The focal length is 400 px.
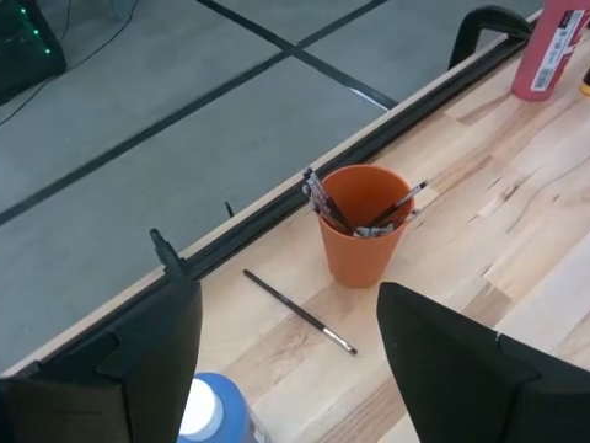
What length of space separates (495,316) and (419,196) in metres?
0.155

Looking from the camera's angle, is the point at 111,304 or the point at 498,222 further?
the point at 498,222

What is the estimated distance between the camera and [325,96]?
2.003 m

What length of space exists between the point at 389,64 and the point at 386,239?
2.025 m

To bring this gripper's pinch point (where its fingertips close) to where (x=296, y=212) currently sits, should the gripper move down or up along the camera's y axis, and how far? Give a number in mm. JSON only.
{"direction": "up", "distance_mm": 31}

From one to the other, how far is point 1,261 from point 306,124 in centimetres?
144.5

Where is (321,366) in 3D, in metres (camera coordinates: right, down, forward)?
(0.023, 0.132, 0.365)

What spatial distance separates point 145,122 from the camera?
6.570ft

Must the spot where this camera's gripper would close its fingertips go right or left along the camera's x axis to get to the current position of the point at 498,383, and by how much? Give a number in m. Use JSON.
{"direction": "right", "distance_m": 0.031}

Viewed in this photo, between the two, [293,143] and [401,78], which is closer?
[293,143]

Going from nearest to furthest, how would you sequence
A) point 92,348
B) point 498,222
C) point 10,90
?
point 92,348 → point 498,222 → point 10,90

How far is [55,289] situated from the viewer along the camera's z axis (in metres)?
1.431

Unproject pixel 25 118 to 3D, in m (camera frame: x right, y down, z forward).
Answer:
(-1.521, -0.580, 2.114)

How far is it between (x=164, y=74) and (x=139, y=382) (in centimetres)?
246.8

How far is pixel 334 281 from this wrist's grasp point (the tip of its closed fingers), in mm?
312

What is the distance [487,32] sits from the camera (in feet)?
2.228

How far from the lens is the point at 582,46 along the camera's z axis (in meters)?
0.620

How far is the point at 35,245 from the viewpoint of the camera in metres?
1.566

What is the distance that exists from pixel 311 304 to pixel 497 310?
0.173 meters

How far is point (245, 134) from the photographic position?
1.879 meters

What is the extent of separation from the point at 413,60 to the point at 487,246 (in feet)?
6.357

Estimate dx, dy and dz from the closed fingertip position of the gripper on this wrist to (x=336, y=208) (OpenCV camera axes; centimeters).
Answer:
(3.5, -3.2, 24.9)

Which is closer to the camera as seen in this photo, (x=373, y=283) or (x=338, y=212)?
(x=338, y=212)

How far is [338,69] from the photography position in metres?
2.131

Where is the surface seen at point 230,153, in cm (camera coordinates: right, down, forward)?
(-29.8, -31.2, 181.0)

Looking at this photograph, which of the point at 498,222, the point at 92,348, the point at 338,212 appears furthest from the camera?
the point at 498,222

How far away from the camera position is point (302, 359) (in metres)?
0.369
